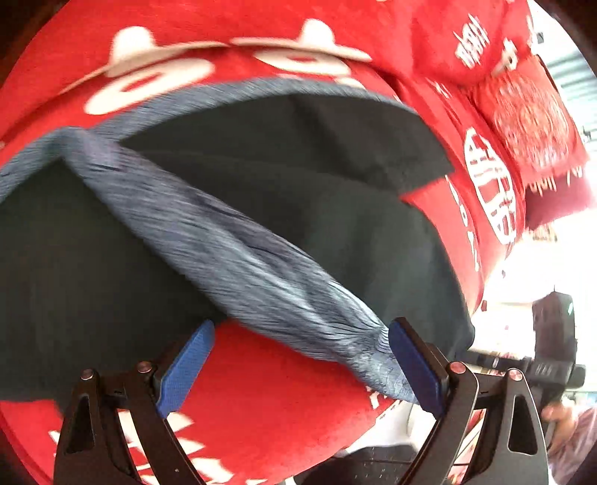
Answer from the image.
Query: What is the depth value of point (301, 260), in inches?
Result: It's about 4.6 inches away.
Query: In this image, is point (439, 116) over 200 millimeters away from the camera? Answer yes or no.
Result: yes
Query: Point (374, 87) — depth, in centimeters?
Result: The camera is 25.5 centimeters from point (374, 87).
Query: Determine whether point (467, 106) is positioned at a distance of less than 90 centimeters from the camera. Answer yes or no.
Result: yes
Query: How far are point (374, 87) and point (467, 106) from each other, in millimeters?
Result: Around 457 millimeters.
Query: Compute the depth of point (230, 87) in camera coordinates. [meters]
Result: 0.152 meters from the camera.
